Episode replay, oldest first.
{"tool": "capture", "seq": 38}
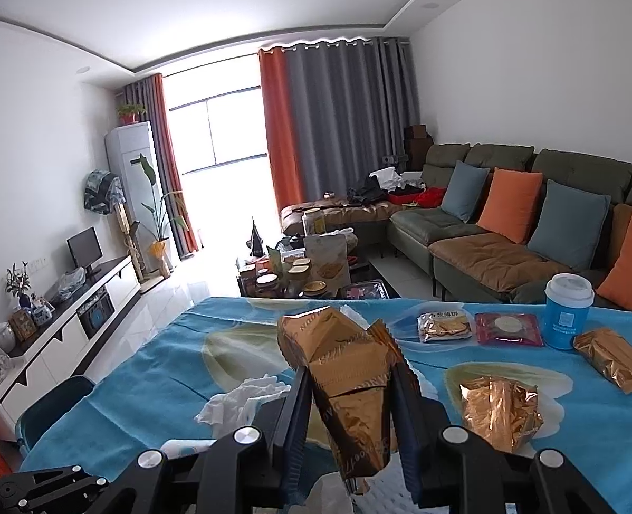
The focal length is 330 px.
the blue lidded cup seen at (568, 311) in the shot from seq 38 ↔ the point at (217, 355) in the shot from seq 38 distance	42 cm.
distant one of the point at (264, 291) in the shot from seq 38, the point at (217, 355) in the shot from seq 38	The point at (264, 291) in the shot from seq 38.
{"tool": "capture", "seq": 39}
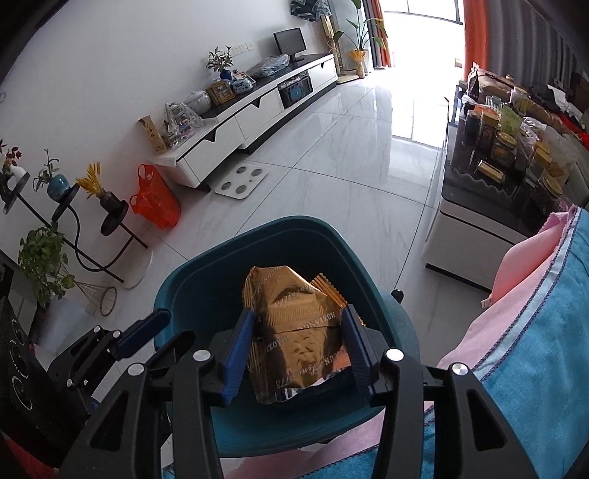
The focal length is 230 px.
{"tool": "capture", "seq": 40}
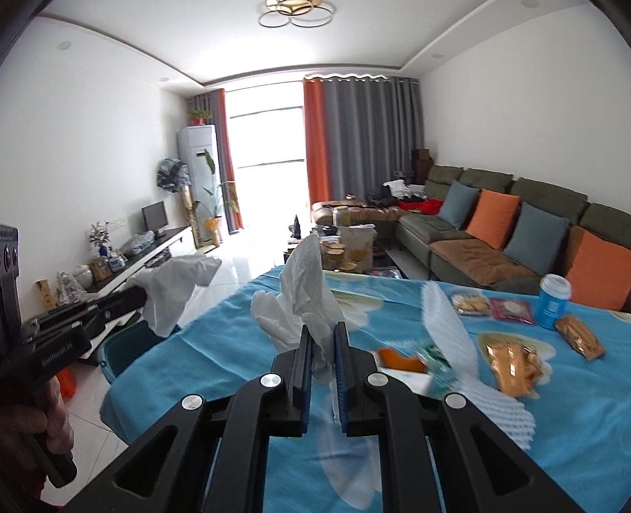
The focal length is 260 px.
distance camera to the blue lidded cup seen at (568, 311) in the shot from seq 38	27 cm.
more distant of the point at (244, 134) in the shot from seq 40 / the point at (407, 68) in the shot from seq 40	The point at (244, 134) in the shot from seq 40.
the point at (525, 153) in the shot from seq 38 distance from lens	171 cm.
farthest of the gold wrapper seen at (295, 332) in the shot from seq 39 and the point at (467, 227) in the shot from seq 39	The point at (467, 227) in the shot from seq 39.
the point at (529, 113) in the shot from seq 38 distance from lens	178 cm.
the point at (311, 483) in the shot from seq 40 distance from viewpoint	15 cm.
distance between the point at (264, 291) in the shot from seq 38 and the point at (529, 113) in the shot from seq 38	213 cm.
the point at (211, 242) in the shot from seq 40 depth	342 cm.
